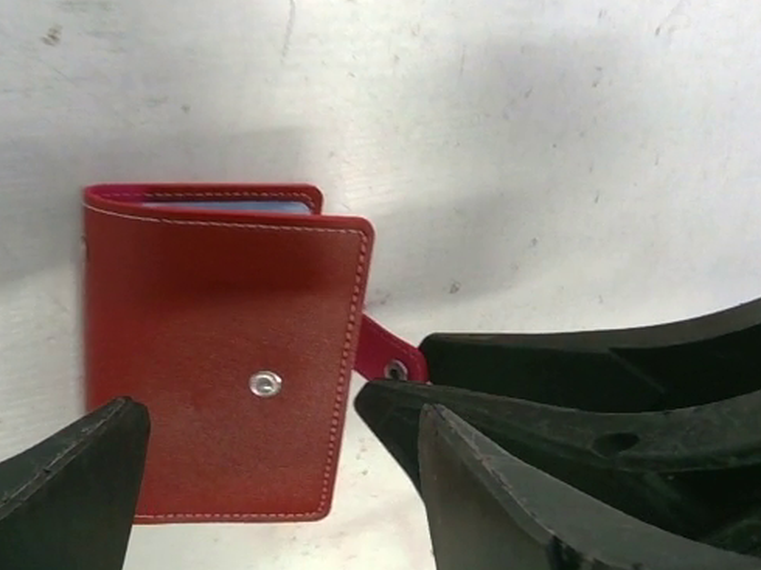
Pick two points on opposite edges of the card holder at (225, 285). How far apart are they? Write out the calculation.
Physical span ≈ 10.6 cm
Opposite edges: (253, 185), (253, 521)
Apparent span = 521 - 185 = 336 px
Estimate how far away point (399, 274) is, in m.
0.254
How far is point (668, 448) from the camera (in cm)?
13.1
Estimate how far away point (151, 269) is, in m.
0.178
